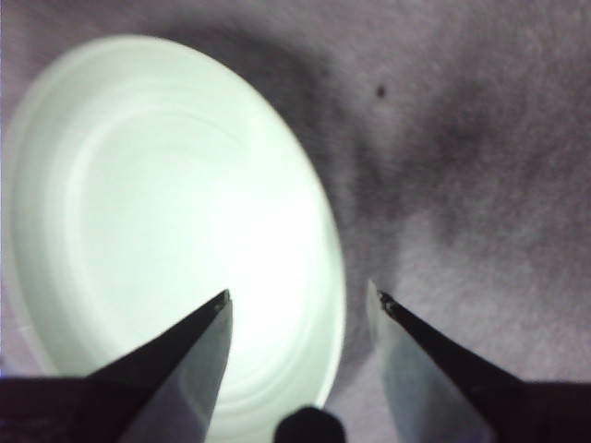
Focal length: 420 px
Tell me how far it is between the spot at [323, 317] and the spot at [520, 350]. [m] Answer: Estimated: 0.073 meters.
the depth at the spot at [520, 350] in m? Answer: Maybe 0.151 meters.
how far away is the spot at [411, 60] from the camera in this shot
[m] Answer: Estimated at 0.149 meters.
